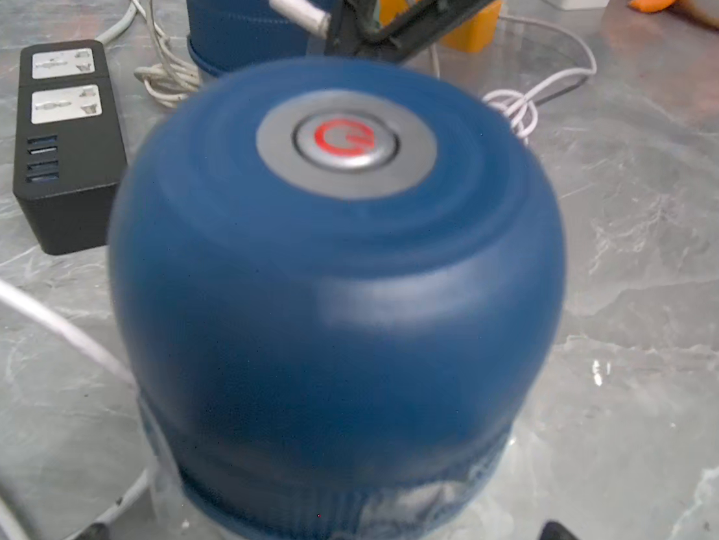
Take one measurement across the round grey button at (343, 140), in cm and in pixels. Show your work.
True size ≈ 1.7 cm
Edges: (294, 140), (397, 140)
Size in the image = 397 − 294 = 103 px
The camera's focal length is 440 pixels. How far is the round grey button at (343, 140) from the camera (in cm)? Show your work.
Depth = focal length × true size / size in the image = 440 × 1.7 / 103 = 7.3 cm
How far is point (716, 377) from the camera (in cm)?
18.6
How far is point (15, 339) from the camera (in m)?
0.178
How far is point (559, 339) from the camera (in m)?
0.194
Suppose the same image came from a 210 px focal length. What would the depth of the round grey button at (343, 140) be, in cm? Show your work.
Depth = focal length × true size / size in the image = 210 × 1.7 / 103 = 3.5 cm
